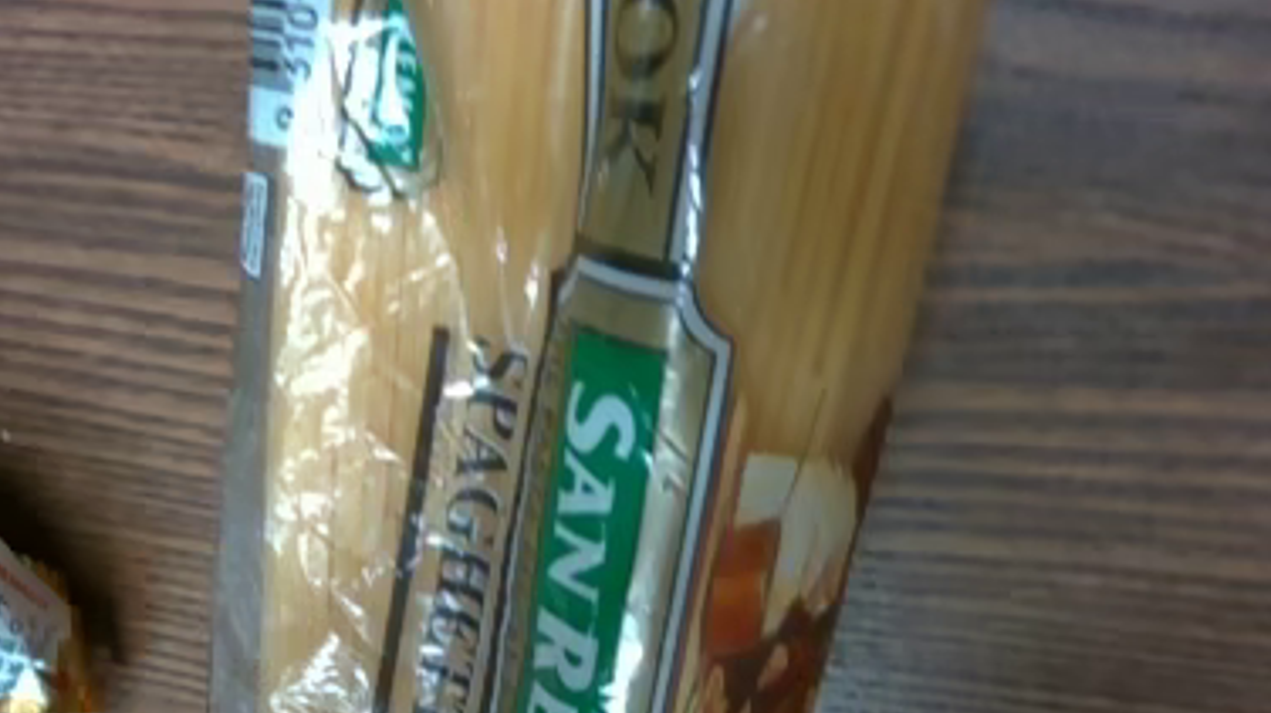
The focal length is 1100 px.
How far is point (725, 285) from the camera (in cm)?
10.0
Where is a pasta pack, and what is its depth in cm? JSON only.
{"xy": [603, 106], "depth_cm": 10.0}
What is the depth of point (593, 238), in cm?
10.3
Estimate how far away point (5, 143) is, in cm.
16.0
